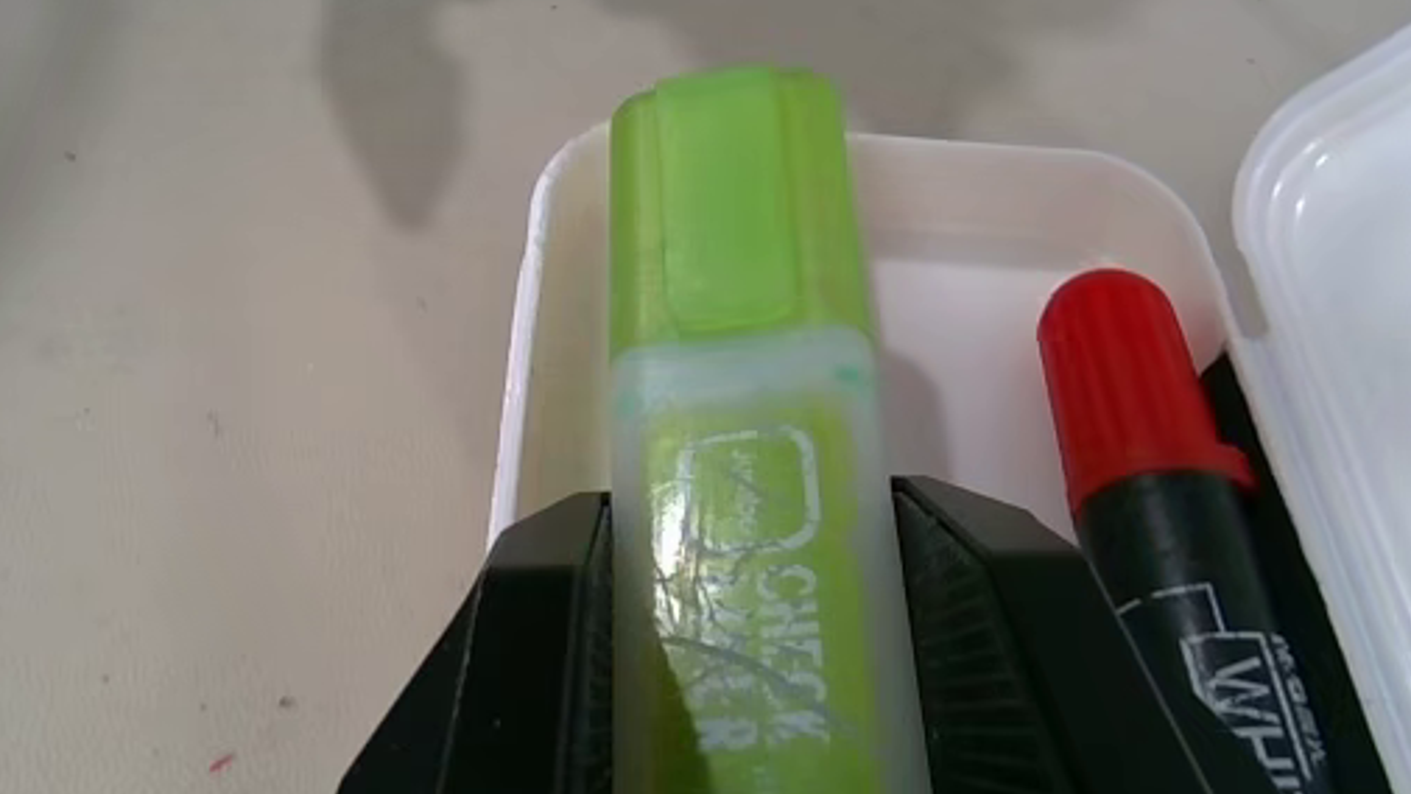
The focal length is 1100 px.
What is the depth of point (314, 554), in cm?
13.3
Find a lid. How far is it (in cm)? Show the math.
Location: (730, 191)
Opposite edges: (613, 214), (850, 196)
Apparent size = √((850 - 613)² + (214 - 196)²) = 238 px
Actual size ≈ 2.4 cm
Depth = focal length × actual size / apparent size = 1100 × 2.4 / 238 = 11.1 cm
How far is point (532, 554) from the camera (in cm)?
8.5
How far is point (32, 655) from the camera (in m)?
0.12
